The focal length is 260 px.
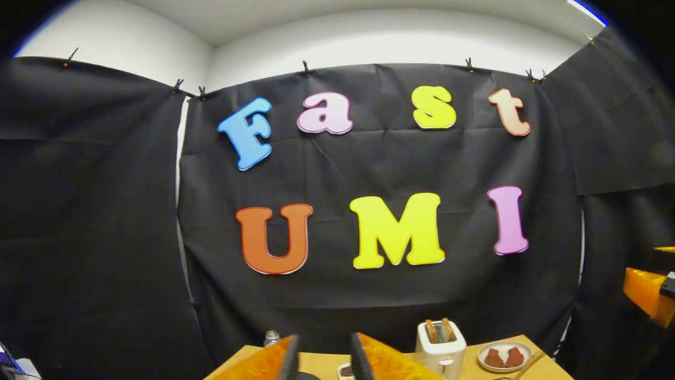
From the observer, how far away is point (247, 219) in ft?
3.04

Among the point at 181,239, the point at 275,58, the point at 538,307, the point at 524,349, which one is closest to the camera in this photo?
the point at 524,349

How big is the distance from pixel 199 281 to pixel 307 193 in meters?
0.67

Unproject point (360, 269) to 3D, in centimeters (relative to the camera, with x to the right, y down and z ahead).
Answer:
(8.2, 31.4, 83.8)

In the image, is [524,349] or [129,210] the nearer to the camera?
[524,349]

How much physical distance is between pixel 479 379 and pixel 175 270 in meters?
1.17

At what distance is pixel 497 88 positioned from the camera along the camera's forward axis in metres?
0.90

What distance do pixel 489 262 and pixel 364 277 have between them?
0.47 m

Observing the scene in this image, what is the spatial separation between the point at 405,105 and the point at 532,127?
1.901ft

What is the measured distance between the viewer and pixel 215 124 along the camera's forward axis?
103.6cm

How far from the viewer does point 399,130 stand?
3.033ft

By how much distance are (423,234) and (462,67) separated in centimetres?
90.9

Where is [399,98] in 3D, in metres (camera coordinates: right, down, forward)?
(0.253, -0.435, 0.959)

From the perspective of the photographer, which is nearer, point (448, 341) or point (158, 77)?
point (448, 341)

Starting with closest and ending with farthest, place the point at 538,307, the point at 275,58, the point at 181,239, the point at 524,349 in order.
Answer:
the point at 524,349 < the point at 538,307 < the point at 181,239 < the point at 275,58

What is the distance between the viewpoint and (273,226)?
3.004ft

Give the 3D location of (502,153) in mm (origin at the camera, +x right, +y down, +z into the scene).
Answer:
(657, -191, 847)

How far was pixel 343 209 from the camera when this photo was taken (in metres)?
0.89

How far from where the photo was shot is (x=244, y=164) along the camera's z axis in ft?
3.23

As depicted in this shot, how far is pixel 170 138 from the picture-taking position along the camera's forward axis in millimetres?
942

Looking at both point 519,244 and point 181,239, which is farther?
point 181,239

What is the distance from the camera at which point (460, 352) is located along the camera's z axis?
1.350 feet

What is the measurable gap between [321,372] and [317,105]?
1.10m
